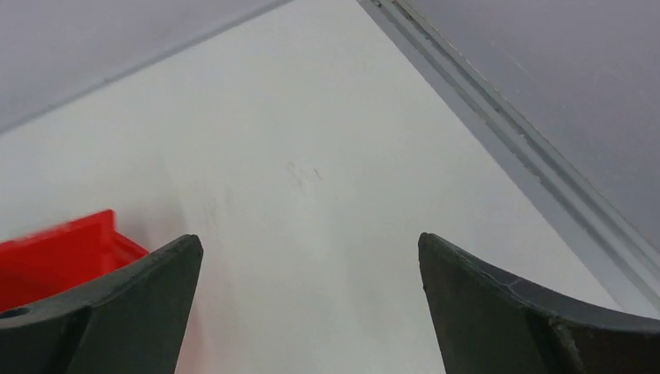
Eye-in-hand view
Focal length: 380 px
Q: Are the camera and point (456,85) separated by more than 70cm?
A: nope
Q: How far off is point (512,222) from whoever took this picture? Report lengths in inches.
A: Roughly 13.0in.
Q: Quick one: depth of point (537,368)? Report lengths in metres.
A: 0.073m from the camera.
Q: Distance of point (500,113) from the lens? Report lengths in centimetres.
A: Approximately 41.5cm.
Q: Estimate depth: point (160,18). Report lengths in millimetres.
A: Its depth is about 473mm.
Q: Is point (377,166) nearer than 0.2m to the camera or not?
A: nope
